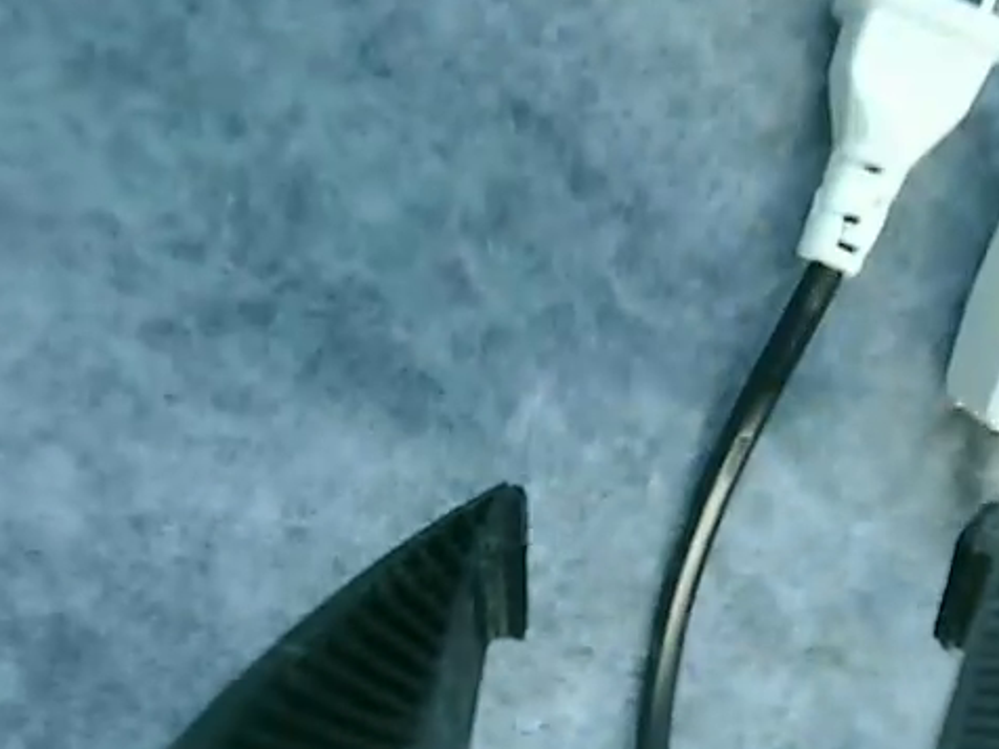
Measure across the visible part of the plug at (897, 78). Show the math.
Real span: about 1.9 cm
Endpoints: (841, 38), (959, 122)
Span in the image = sqrt((959 - 841)^2 + (122 - 38)^2) = 145 px
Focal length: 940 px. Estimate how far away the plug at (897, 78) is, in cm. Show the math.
Depth = focal length * real span / span in the image = 940 * 1.9 / 145 = 12.3 cm
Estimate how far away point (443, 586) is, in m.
0.105
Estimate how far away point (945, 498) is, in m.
0.145
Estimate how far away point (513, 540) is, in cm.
11.4
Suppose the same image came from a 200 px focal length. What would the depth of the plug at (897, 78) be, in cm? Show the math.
Depth = focal length * real span / span in the image = 200 * 1.9 / 145 = 2.6 cm
